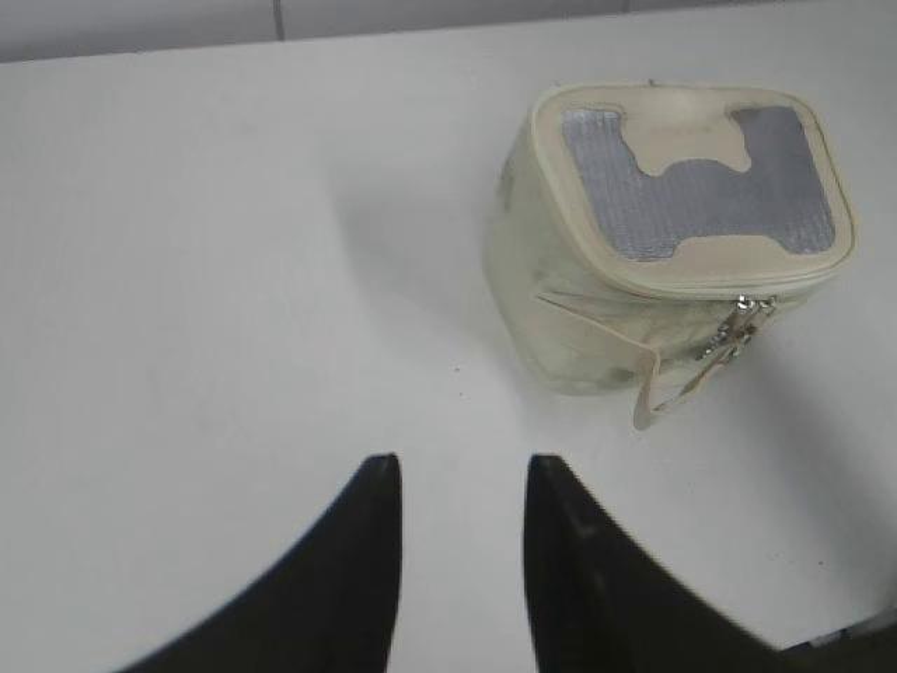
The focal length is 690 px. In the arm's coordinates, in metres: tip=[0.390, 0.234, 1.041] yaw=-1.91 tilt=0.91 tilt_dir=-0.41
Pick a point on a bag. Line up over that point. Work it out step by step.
Bag: pixel (561, 310)
Spot straight below the gripper: (402, 663)
Gap right in the image ~ 0.083 m
Gap up in the image ~ 0.180 m
Image right, in the arm's axes = (cos(yaw), sin(yaw)) = (cos(-1.91), sin(-1.91)) = (-0.333, -0.943)
Image up, in the arm's axes = (-sin(yaw), cos(yaw)) = (0.943, -0.333)
Move = gap right * image right + gap up * image up = 0.083 * (-0.333, -0.943) + 0.180 * (0.943, -0.333) = (0.142, -0.138) m
Target = tip + move = (0.390, 0.234) + (0.142, -0.138) = (0.532, 0.096) m
Distance to move = sqrt(0.142**2 + (-0.138)**2) = 0.198 m
Already lined up (within 0.02 m)? 0.198 >= 0.02, so no
